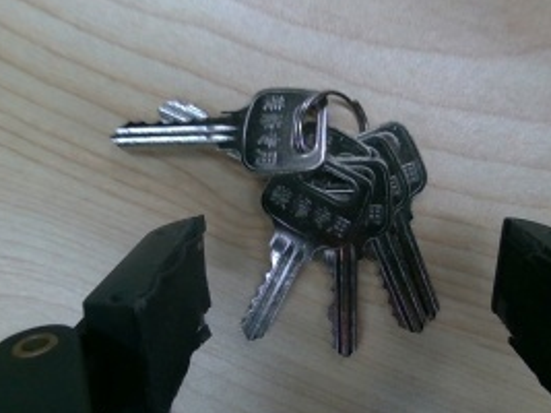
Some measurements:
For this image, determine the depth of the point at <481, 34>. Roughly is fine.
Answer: Roughly 10 cm.
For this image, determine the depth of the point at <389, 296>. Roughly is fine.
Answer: Roughly 11 cm.
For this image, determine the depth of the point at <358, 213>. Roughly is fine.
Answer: Roughly 10 cm.
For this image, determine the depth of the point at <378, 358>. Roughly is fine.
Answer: Roughly 11 cm.
